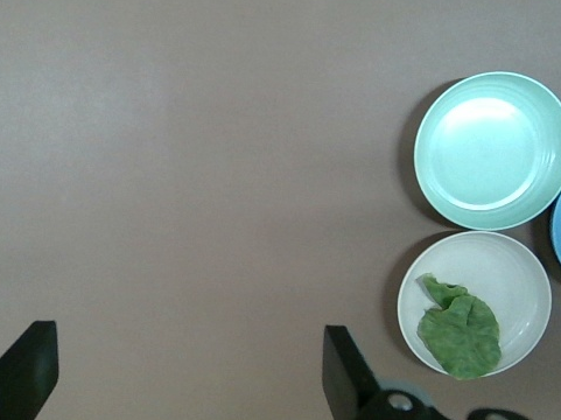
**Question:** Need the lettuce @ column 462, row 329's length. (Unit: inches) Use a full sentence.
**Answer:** The longest visible dimension of the lettuce @ column 462, row 329 is 6.1 in.

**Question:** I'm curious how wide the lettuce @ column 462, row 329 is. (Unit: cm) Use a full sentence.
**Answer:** The span of the lettuce @ column 462, row 329 from edge to edge is 9.7 cm.

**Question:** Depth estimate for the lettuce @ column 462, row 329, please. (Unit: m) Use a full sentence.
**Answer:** The camera is separated from the lettuce @ column 462, row 329 by 0.589 m.

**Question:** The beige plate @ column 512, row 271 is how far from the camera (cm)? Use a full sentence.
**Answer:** The beige plate @ column 512, row 271 has a depth from the camera of 59.1 cm.

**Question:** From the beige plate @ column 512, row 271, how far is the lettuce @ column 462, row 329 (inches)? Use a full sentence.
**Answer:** Taking depth into account, the beige plate @ column 512, row 271 and the lettuce @ column 462, row 329 are 4.0 in apart.

